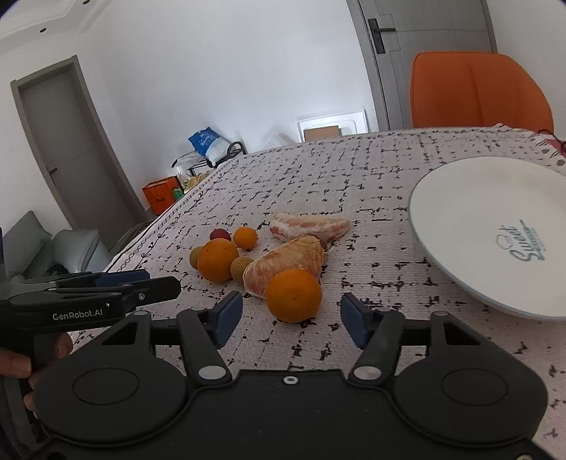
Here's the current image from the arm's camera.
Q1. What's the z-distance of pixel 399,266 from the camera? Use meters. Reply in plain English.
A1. The scene depth at pixel 399,266 is 0.194 meters.

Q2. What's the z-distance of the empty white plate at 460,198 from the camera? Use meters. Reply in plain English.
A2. The scene depth at the empty white plate at 460,198 is 0.211 meters.

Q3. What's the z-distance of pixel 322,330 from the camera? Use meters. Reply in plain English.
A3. The scene depth at pixel 322,330 is 0.171 meters.

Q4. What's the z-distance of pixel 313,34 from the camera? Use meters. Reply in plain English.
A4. The scene depth at pixel 313,34 is 1.281 meters.

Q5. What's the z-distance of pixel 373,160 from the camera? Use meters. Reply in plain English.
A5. The scene depth at pixel 373,160 is 0.356 meters.

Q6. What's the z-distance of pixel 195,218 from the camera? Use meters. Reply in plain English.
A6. The scene depth at pixel 195,218 is 0.377 meters.

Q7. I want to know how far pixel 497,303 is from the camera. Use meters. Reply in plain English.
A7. Relative to the camera, pixel 497,303 sits at a depth of 0.102 meters.

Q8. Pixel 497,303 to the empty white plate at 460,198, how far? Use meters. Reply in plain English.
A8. Taking depth into account, pixel 497,303 and the empty white plate at 460,198 are 0.141 meters apart.

